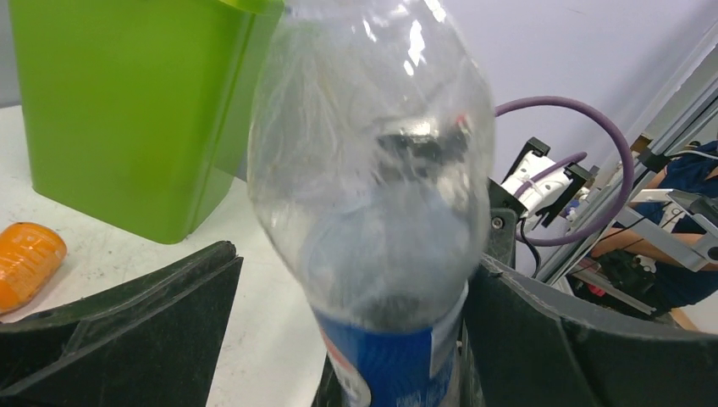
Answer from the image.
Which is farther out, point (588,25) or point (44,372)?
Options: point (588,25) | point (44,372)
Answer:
point (588,25)
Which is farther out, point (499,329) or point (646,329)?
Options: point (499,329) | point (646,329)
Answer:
point (499,329)
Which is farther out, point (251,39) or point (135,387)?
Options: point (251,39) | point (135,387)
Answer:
point (251,39)
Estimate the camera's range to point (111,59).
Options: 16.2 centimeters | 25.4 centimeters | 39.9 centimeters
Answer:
39.9 centimeters
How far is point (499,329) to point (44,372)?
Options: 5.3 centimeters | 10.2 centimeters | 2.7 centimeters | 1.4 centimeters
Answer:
10.2 centimeters
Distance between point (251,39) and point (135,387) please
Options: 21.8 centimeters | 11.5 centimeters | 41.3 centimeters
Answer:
41.3 centimeters
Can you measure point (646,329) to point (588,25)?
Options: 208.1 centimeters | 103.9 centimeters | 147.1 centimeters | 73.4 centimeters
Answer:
73.4 centimeters
